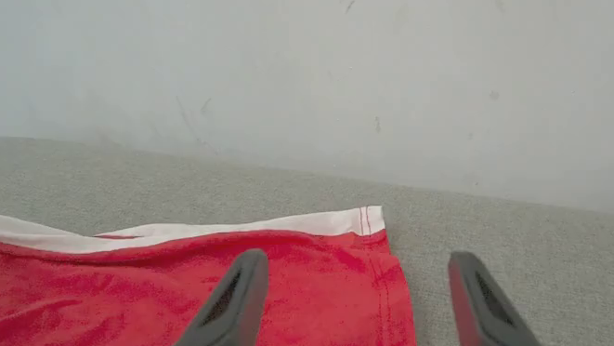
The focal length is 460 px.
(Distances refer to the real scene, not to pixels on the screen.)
Operator: I'd like to know the distance between point <328, 184> and point <450, 146>. Answer in a sentence.
Robot: The distance separating point <328, 184> and point <450, 146> is roughly 17.7 cm.
Operator: Depth to point <542, 163>, please. Answer in a sentence.
Robot: Along the camera's viewing axis, point <542, 163> is 48.2 cm out.
Operator: Find the depth of point <174, 115>. Answer in a sentence.
Robot: As far as I can tell, point <174, 115> is 64.7 cm from the camera.
Operator: What distance separates point <41, 312> from the camera? Answer in a sentence.
Robot: From the viewpoint of this photo, point <41, 312> is 27.3 cm away.
Operator: Say the depth of point <450, 146>. Answer in a sentence.
Robot: The estimated depth of point <450, 146> from the camera is 51.4 cm.
